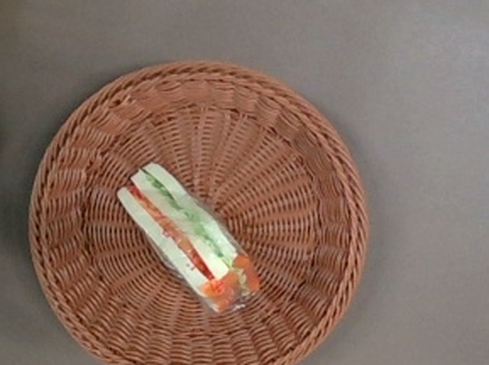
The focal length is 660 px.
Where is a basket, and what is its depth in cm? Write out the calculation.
Location: (247, 146)
Endpoints: (31, 227), (368, 227)
Size in pixels = 368 - 31 = 337 px
True size ≈ 29.2 cm
Distance = focal length · true size / size in pixels = 660 · 29.2 / 337 = 57.2 cm
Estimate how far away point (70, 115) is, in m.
0.611
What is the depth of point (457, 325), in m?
0.627
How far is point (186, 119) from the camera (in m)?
0.590
